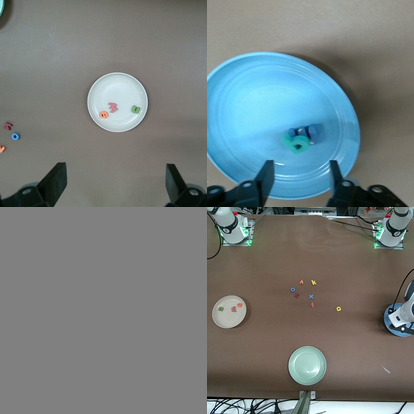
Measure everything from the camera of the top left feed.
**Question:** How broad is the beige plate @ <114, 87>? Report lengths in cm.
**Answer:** 20.1 cm, roughly.

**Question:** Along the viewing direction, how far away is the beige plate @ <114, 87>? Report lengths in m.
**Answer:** Close to 0.568 m.

